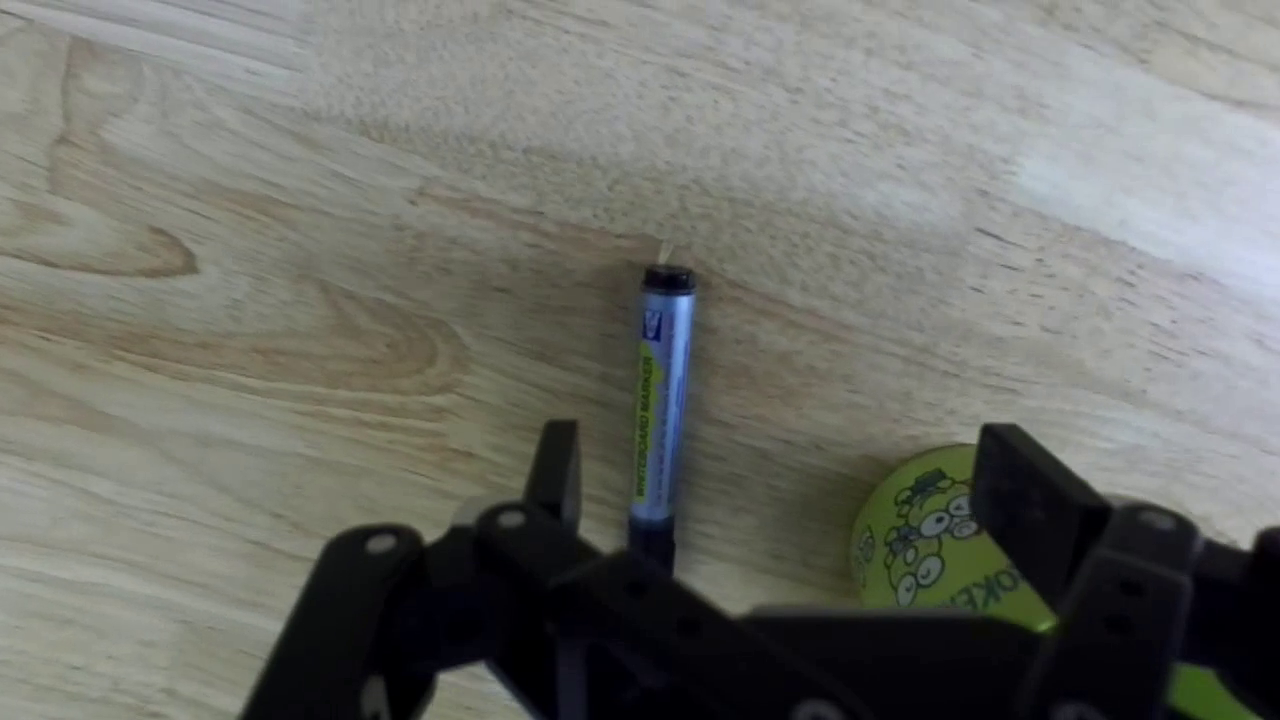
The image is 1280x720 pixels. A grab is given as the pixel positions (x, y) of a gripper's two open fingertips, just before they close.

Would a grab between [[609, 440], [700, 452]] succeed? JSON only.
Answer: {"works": true}

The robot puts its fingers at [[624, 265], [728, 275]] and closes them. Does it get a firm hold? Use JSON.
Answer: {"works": false, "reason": "off_balance"}

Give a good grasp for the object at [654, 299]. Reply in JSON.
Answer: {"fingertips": [[603, 411], [709, 415]]}

